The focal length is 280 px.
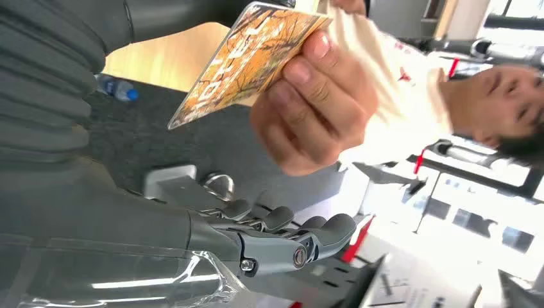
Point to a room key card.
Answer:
(250, 58)

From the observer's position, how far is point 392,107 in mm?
641
